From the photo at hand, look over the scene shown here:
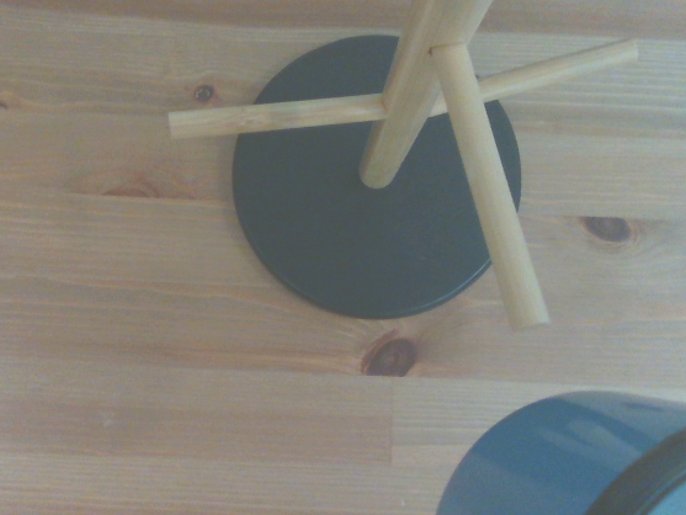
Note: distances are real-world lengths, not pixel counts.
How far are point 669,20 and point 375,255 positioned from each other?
0.22 m

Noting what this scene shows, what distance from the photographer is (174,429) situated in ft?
1.29

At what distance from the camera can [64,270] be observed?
400 millimetres

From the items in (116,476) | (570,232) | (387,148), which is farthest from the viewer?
(570,232)

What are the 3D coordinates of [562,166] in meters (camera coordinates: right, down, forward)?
(0.123, -0.051, 0.422)

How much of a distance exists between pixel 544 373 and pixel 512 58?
0.18 metres

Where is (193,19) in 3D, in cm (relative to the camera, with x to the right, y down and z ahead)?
(-8.5, -13.6, 42.2)

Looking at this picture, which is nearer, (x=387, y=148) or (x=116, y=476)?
(x=387, y=148)

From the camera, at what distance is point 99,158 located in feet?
1.34

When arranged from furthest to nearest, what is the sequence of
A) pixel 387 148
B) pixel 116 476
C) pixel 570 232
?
pixel 570 232 → pixel 116 476 → pixel 387 148

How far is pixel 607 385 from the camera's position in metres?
0.41

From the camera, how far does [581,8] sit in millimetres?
436

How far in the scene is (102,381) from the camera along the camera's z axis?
39.4 cm

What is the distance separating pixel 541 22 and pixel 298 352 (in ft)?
0.77

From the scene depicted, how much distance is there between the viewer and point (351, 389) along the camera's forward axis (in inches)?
15.73

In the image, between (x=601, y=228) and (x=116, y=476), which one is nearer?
(x=116, y=476)

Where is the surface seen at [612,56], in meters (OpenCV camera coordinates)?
(0.099, -0.074, 0.278)

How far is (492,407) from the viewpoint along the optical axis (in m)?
0.40

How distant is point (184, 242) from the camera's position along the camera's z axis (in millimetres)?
405

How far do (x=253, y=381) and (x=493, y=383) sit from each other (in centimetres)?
12.8

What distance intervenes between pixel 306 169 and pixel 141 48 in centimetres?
11.9

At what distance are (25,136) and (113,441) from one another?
0.569ft
